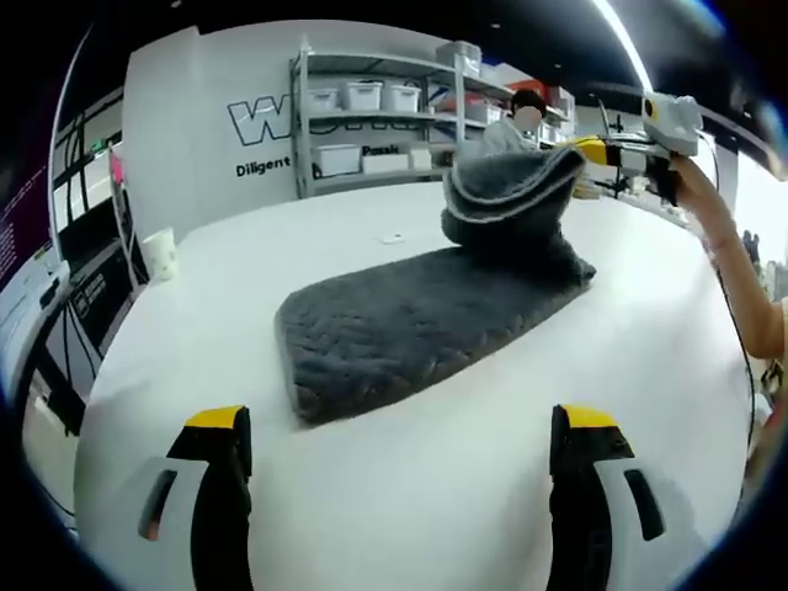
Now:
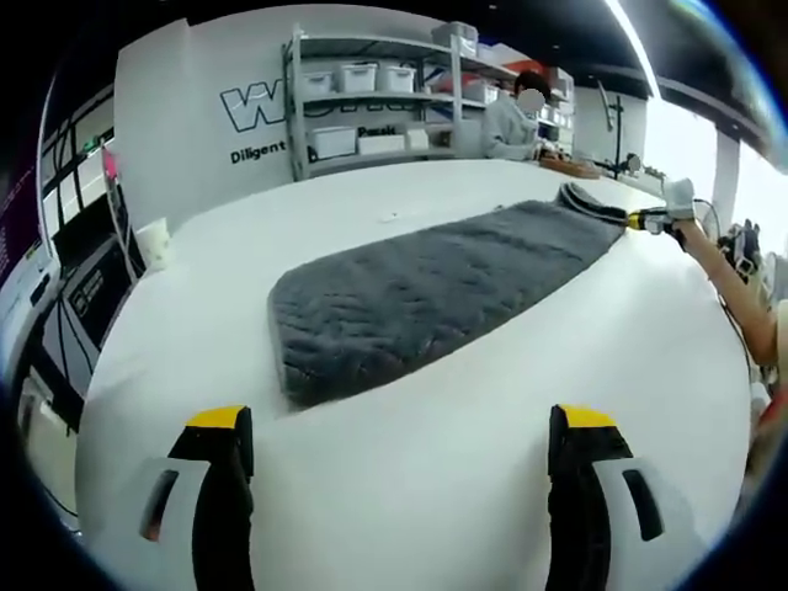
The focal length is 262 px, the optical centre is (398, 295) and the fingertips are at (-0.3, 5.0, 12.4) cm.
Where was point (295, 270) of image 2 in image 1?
[303, 291]
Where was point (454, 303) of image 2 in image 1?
[458, 326]
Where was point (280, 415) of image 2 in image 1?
[288, 432]
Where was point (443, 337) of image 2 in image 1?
[447, 360]
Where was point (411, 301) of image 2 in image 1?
[417, 323]
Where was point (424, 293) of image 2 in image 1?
[429, 316]
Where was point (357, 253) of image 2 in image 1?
[365, 275]
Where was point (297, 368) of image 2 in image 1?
[307, 388]
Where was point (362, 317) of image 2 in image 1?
[369, 339]
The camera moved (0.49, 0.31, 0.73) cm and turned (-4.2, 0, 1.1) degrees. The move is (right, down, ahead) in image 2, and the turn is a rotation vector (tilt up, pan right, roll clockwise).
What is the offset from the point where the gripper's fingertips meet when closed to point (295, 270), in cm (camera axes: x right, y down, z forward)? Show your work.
Same point in image 1: (303, 291)
Lens distortion: small
With the camera's turn undone = (303, 291) rotated by (4.2, 0, -1.1) degrees = (302, 274)
Disparity in x = 302 - 295 = 7 px, too small to triangulate
Estimated depth ≈ 25.4 cm
Right of the camera ≈ -10.6 cm
Down from the camera ≈ -2.5 cm
Offset = (right, down, depth) - fingertips = (-10.6, -2.5, 25.4) - (-0.3, 5.0, 12.4) = (-10.3, -7.5, 13.0) cm
Between the fingers? no
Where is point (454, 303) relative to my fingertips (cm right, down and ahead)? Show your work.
Same point in image 1: (458, 326)
Lens distortion: small
With the camera's turn undone = (458, 326) rotated by (4.2, 0, -1.1) degrees = (458, 306)
Disparity in x = 458 - 454 = 4 px, too small to triangulate
Estimated depth ≈ 20.0 cm
Right of the camera = (x - centre x) × depth / focal length = (454 - 398) × 20.0 / 262 = 4.3 cm
Down from the camera = (y - centre y) × depth / focal length = (303 - 295) × 20.0 / 262 = 0.6 cm
Offset = (right, down, depth) - fingertips = (4.3, 0.6, 20.0) - (-0.3, 5.0, 12.4) = (4.6, -4.4, 7.6) cm
Between the fingers? no
